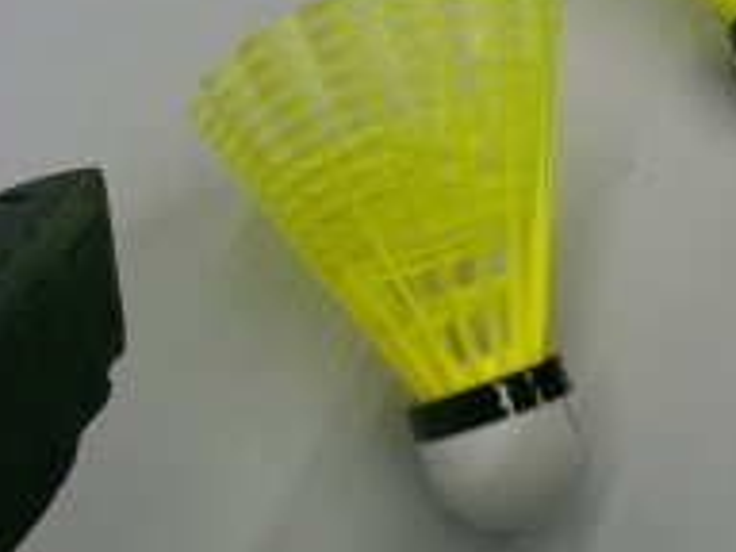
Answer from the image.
Give the depth of point (431, 224) relative to the camera. [m] Return JSON. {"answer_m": 0.128}
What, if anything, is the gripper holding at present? Nothing visible
Check: the shuttlecocks located at (427, 251) nearer than 0.3 meters to camera? Return JSON. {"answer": true}
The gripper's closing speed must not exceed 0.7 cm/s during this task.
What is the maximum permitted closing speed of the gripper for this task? The maximum permitted closing speed is 0.7 cm/s.
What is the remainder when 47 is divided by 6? Five
Say how much deeper point (174, 28) sits than point (607, 343). [m] Return JSON. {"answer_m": 0.031}
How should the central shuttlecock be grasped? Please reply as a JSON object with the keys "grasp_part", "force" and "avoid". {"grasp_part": "rounded base", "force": "gentle", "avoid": "crushing the mesh skirt"}
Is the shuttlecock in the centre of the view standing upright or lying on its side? Lying on its side
